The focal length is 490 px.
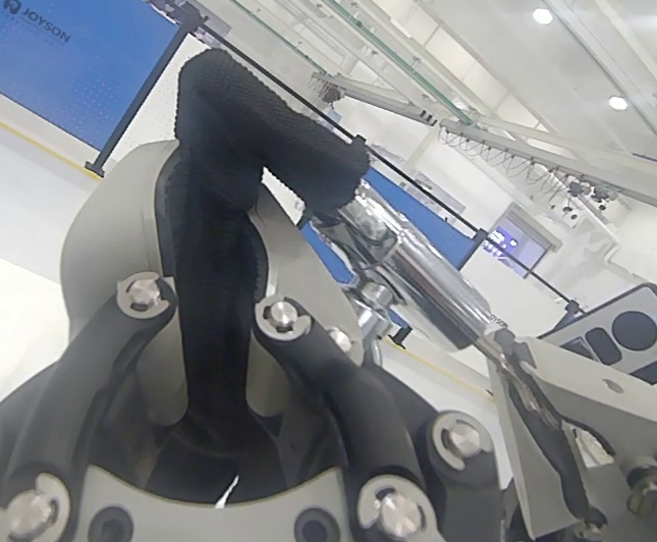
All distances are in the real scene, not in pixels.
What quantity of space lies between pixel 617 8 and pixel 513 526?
5.302 meters

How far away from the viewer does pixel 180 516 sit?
65 millimetres

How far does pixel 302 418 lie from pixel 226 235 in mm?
45

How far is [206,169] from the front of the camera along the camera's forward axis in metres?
0.113

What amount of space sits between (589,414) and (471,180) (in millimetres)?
6574

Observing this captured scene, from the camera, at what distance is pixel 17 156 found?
7.391 ft

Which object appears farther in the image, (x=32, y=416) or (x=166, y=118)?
(x=166, y=118)

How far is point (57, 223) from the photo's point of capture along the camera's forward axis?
203.1 centimetres

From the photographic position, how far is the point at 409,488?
0.241 ft

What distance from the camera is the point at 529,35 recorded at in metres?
5.225

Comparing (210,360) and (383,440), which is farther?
(210,360)

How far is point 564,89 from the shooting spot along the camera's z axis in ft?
18.775

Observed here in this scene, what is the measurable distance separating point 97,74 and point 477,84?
4.927 metres

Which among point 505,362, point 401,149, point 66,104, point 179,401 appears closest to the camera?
point 179,401

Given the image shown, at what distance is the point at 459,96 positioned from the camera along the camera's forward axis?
20.355 feet

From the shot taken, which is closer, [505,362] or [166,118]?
[505,362]

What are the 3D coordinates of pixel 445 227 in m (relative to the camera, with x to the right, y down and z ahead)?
(0.836, -0.323, 3.782)

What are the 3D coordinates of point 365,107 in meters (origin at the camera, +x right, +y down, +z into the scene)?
(0.482, -2.044, 6.146)

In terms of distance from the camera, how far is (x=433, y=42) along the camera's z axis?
19.465ft

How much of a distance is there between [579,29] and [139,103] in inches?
151.10

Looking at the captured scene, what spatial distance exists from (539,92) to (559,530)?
6561mm

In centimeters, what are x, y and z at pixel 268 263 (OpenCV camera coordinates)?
(-1.3, -0.2, 11.1)

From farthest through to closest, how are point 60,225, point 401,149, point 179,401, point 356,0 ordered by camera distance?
1. point 401,149
2. point 356,0
3. point 60,225
4. point 179,401
